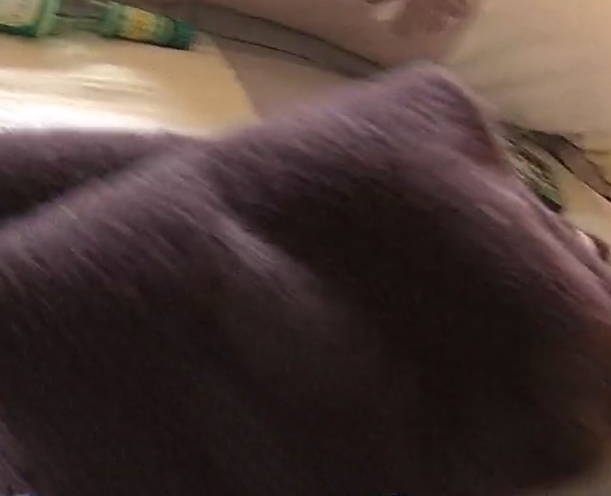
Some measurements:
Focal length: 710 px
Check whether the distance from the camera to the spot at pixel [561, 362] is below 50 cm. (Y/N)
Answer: Y.
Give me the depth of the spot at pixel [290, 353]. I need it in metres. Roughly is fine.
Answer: 0.22 m.
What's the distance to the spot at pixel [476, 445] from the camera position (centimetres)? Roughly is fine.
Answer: 24 cm.
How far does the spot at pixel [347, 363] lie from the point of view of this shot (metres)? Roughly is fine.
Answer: 0.23 m.
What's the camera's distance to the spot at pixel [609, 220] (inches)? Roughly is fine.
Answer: 27 in.
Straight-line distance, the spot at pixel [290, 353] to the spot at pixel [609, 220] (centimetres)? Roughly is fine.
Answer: 56 cm.
